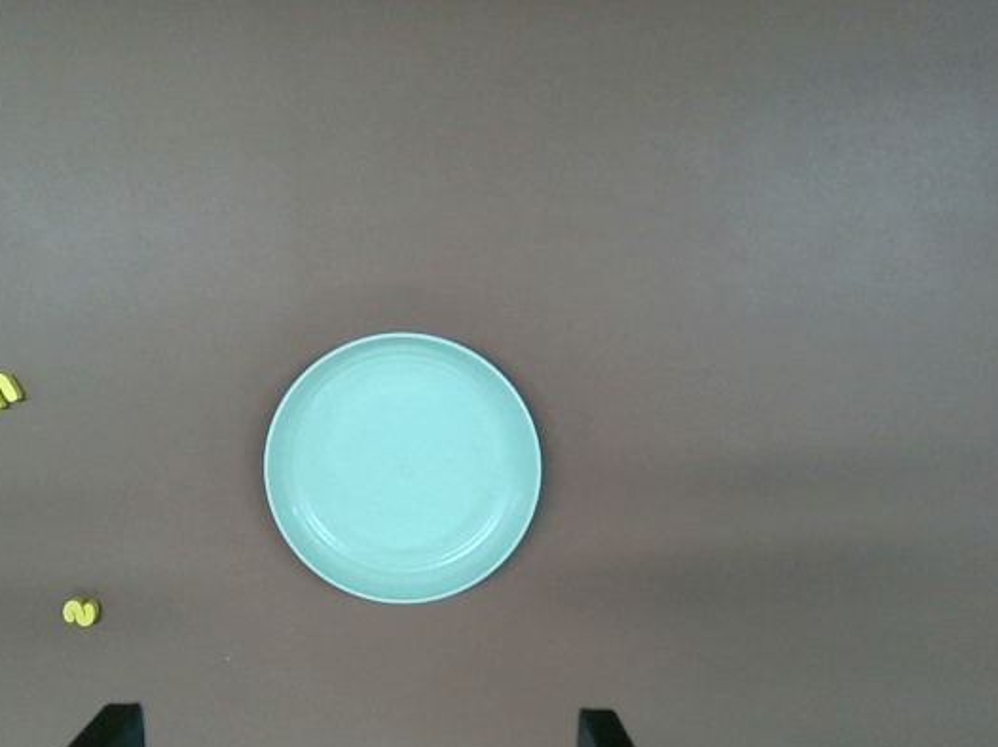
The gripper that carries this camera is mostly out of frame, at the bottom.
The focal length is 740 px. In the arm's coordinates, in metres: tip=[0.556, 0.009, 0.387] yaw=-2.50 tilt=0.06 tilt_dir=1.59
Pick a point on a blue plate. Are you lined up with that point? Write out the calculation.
Blue plate: pixel (401, 454)
Going straight down, the gripper lands at: (414, 454)
Error right in the image ≈ -0.009 m
Error up in the image ≈ -0.001 m
Image right, in the arm's axes = (cos(yaw), sin(yaw)) = (cos(-2.50), sin(-2.50)) = (-0.801, -0.598)
Image up, in the arm's axes = (-sin(yaw), cos(yaw)) = (0.598, -0.801)
Move = error right × image right + error up × image up = -0.009 × (-0.801, -0.598) + (-0.001) × (0.598, -0.801) = (0.007, 0.006) m
Goal = tip + move = (0.556, 0.009) + (0.007, 0.006) = (0.563, 0.015) m
Distance to move = √(0.007² + 0.006²) = 0.009 m
Lined up (within 0.02 m)? 0.009 < 0.02, so yes
